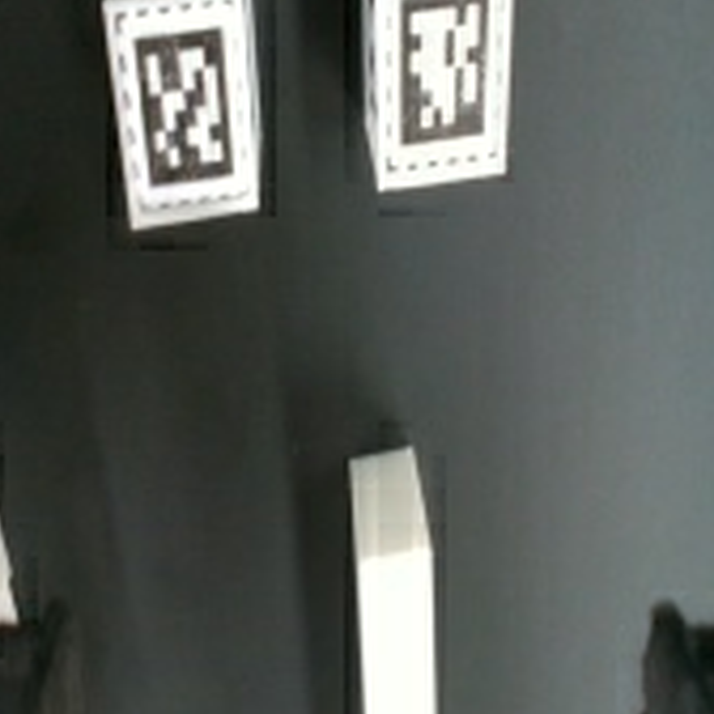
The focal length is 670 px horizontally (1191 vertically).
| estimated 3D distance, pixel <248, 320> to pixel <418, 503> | 6.0 cm |
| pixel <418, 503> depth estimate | 20.2 cm |
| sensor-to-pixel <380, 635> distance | 19.8 cm |
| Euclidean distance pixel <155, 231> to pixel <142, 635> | 8.4 cm |
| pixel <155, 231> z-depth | 19.0 cm |
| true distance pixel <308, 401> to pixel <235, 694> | 7.1 cm |
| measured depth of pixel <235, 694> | 23.8 cm |
